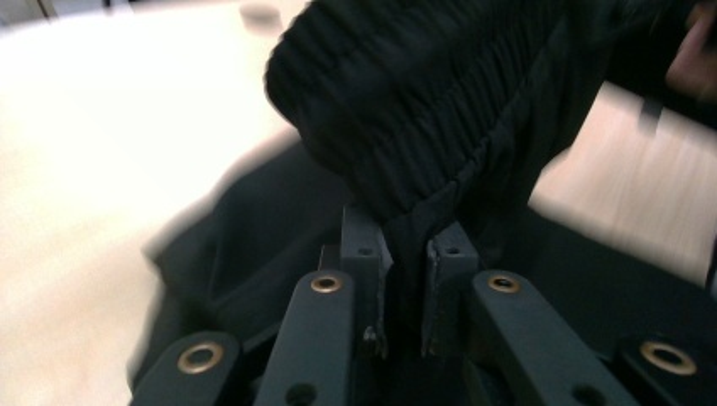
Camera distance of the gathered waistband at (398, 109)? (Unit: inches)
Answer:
Approximately 3.5 in.
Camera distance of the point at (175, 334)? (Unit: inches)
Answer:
Approximately 7.6 in.
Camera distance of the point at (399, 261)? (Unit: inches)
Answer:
Approximately 3.5 in.
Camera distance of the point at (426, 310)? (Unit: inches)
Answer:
Approximately 3.4 in.
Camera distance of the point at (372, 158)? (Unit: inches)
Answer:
Approximately 3.6 in.
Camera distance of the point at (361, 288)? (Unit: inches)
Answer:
Approximately 3.2 in.
